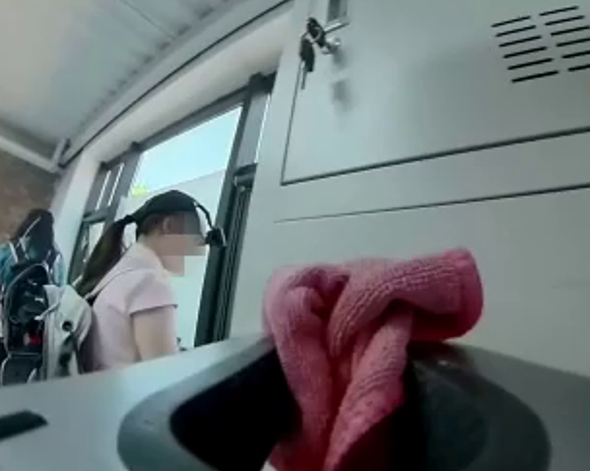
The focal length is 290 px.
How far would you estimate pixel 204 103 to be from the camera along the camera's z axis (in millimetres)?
1948

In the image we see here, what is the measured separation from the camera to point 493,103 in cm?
13.9

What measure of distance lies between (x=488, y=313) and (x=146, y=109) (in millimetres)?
2555

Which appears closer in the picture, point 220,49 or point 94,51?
point 220,49

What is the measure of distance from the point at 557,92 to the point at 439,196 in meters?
0.097

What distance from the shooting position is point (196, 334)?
1227 millimetres

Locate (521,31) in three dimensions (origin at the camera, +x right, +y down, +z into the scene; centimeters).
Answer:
(15.1, -13.4, 13.3)

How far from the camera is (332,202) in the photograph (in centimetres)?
19.3

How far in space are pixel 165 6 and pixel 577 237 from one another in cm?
220.2

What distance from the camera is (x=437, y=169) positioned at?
0.153 meters

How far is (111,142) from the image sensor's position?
2.655m

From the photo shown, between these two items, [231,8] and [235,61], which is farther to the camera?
[235,61]

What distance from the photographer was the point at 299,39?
27.6 centimetres

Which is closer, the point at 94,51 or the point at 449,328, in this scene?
the point at 449,328

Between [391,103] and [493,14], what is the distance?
10.8cm

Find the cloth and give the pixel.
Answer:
(363,363)

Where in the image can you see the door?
(587,266)

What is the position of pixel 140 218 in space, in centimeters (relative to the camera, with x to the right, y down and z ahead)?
(-40.4, -3.8, 73.8)

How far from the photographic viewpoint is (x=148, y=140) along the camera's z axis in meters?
2.524
